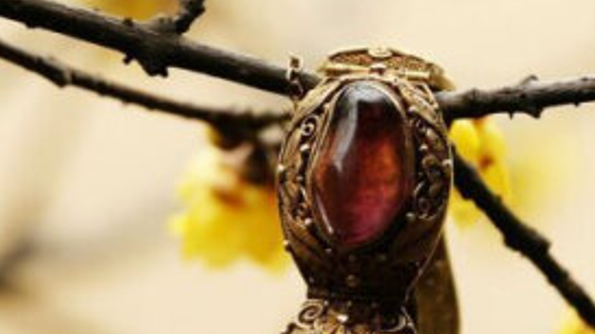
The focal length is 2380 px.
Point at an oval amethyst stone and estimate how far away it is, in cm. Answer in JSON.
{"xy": [362, 167], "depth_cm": 23.0}
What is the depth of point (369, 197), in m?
0.23
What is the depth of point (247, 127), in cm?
28.6
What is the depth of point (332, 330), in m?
0.23
